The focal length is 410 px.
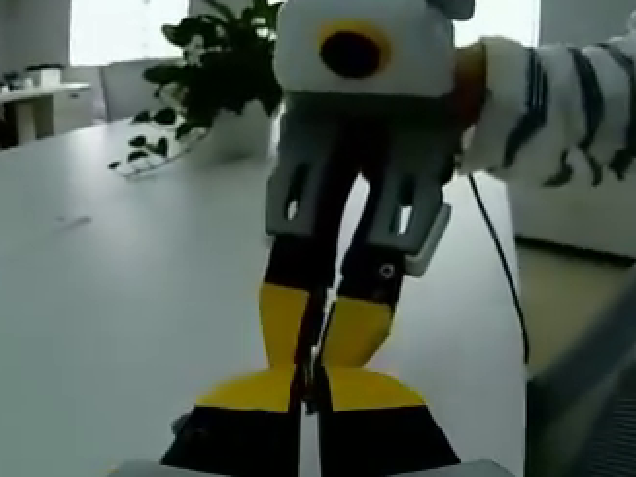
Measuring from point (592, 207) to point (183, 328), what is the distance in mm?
2422

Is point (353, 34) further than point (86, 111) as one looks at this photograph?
No

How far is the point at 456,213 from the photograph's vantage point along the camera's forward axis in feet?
2.090

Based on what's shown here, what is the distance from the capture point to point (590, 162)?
0.793 feet

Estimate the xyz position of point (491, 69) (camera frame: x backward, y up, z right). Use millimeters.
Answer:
(-210, 95, 102)

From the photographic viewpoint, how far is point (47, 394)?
0.250 m

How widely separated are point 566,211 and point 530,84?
7.622ft

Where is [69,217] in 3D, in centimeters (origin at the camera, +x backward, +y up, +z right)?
(-53.5, 2.2, -37.0)

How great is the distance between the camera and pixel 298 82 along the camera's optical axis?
16.3cm

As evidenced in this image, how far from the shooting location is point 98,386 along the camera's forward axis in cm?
27.1

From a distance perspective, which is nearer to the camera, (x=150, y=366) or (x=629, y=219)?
(x=150, y=366)

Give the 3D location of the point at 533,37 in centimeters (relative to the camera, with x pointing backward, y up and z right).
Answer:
(-187.5, 107.3, 122.6)

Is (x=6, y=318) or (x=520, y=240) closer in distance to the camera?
(x=6, y=318)

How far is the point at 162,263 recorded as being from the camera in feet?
1.466

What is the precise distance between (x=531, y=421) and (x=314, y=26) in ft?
1.068

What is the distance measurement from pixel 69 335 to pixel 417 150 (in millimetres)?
327

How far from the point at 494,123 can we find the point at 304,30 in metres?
0.139

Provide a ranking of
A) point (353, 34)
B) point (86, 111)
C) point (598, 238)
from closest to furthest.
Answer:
1. point (353, 34)
2. point (598, 238)
3. point (86, 111)

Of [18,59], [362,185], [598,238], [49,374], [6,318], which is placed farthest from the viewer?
[18,59]

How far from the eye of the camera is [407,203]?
0.166 metres

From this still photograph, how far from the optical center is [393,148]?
0.173 m

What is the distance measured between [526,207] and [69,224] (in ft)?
7.643

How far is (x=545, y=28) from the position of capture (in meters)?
1.776
